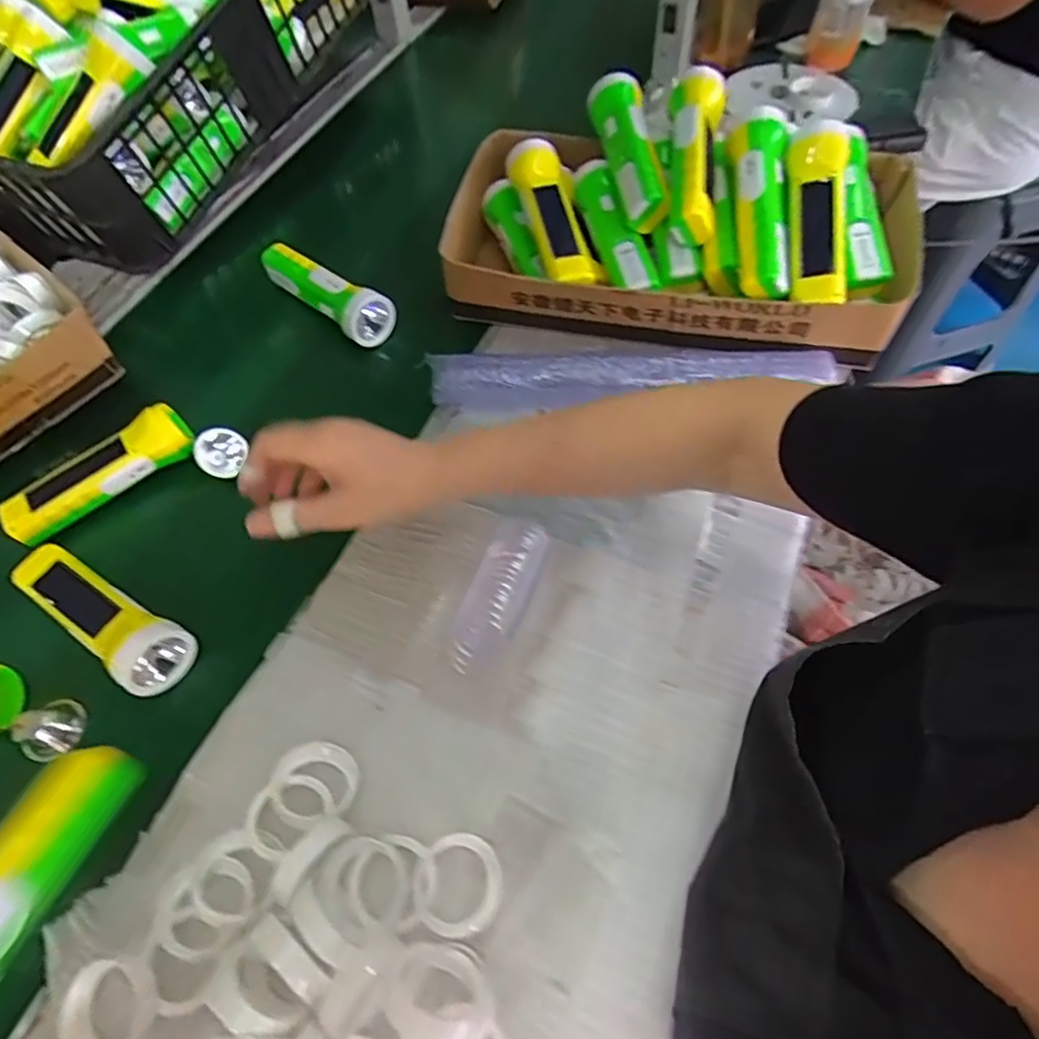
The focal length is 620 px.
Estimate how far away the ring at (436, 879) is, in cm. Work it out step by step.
Endpoints: (459, 832), (459, 940)
Physical size: about 6.7 cm
Apparent size = 940 - 832 = 108 px
Depth = focal length * physical size / apparent size = 620 * 6.7 / 108 = 38.5 cm
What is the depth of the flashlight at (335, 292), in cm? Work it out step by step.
Endpoints: (263, 250), (391, 335)
Physical size: about 15.9 cm
Apparent size = sqrt((391 - 263)^2 + (335 - 250)^2) = 154 px
Depth = focal length * physical size / apparent size = 620 * 15.9 / 154 = 64.0 cm
